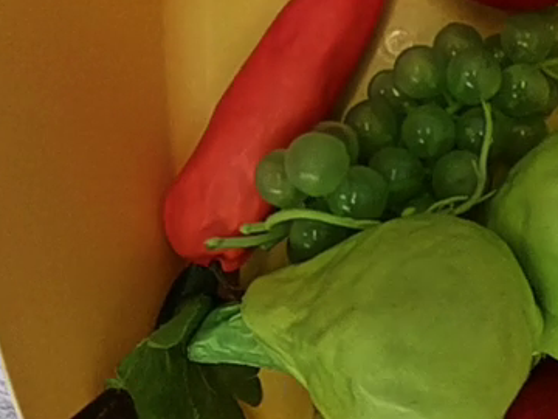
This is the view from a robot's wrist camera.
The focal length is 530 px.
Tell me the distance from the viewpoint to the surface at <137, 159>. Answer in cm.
19.1 cm

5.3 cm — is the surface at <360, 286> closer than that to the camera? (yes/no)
No

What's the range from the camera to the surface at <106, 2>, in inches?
6.7 in

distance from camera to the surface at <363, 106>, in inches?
7.0 in

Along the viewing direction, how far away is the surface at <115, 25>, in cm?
17.7 cm

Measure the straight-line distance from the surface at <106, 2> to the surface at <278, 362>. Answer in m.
0.135 m

